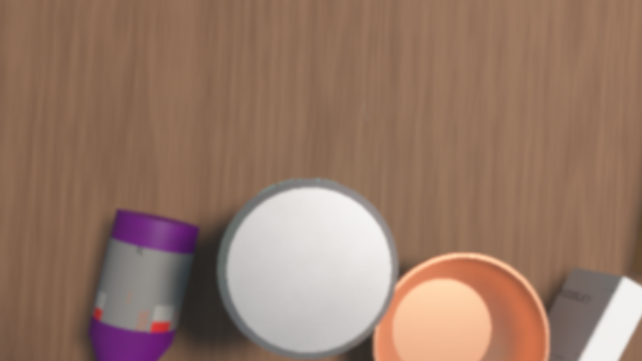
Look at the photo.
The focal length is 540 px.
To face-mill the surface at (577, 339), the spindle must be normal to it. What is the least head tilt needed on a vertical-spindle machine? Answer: 90°
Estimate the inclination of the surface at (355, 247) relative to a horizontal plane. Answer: 0°
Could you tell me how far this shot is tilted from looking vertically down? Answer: 7°
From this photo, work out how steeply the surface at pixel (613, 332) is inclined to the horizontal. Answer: 0°
